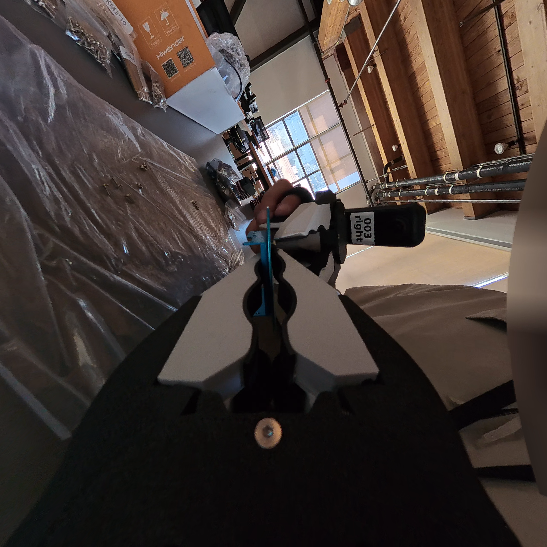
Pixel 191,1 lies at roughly 49.8 cm from the camera.
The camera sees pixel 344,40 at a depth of 477.5 cm.
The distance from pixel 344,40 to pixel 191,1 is 626.6 cm.
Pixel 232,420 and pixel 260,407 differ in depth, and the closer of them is pixel 232,420.
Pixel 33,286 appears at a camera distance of 8.9 cm.
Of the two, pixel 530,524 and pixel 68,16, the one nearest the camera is pixel 530,524.
